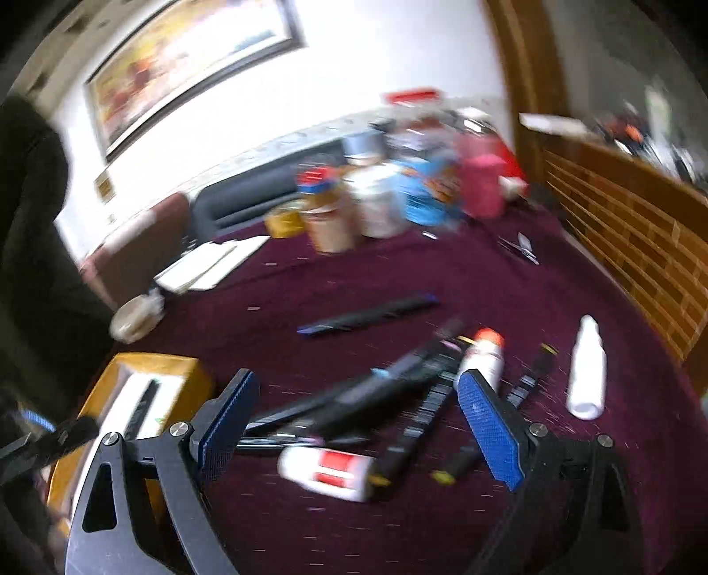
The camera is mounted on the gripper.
What's the front-to-back distance from point (x=383, y=293) to point (x=132, y=219), relative to the camera? 84.1 cm.
What distance separates point (x=278, y=203) from the camera? 139.7 cm.
distance camera point (x=453, y=412) 19.1 cm.
which of point (x=571, y=179) and point (x=444, y=395) does the camera see from farther away Point (x=571, y=179).
Please report the distance between the lens and point (x=445, y=153). 32.1 cm.
So how far is point (x=453, y=412) from point (x=445, y=153)? 32.0 cm.
